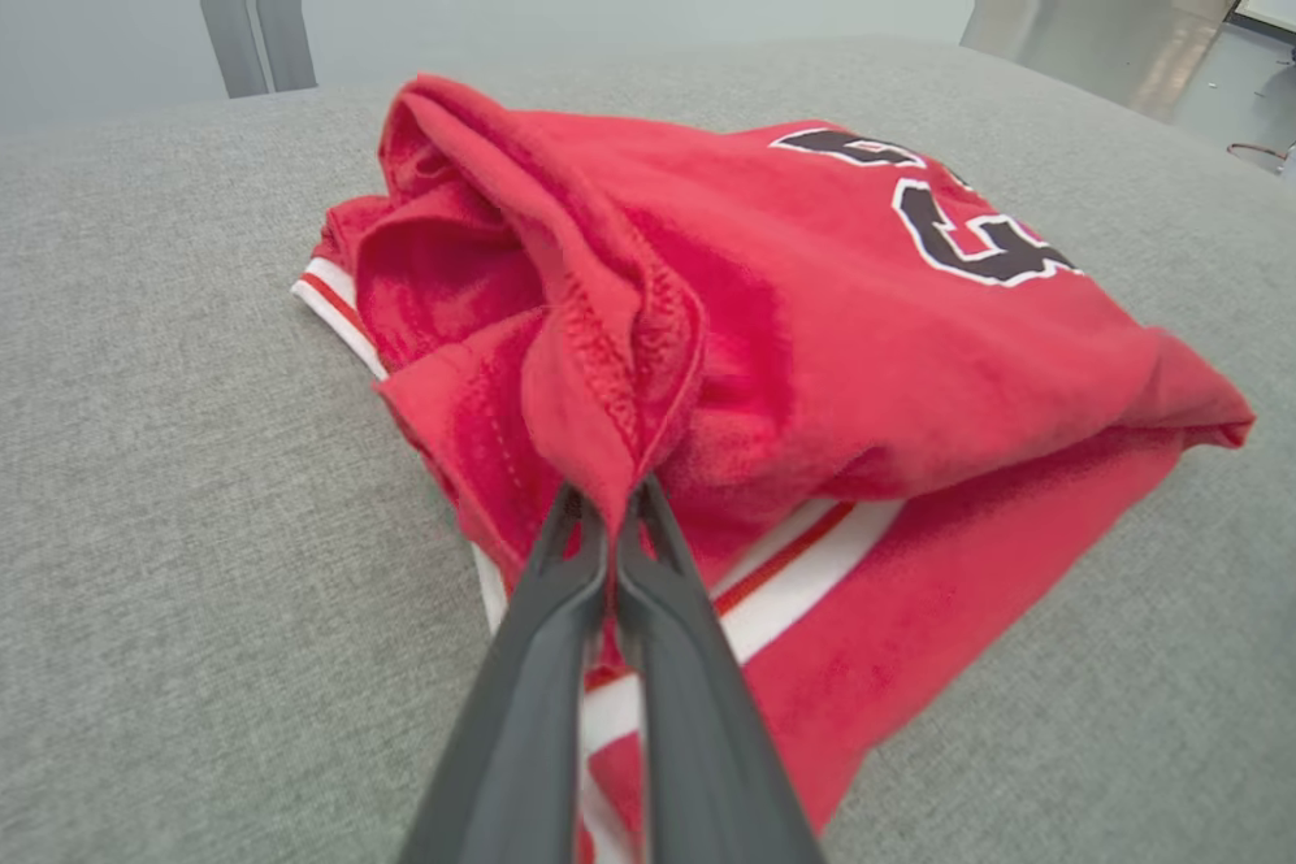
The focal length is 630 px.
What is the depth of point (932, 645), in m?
0.127
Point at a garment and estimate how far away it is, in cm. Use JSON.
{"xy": [742, 313], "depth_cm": 12.1}
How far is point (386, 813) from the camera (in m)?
0.103
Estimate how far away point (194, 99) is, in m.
0.528
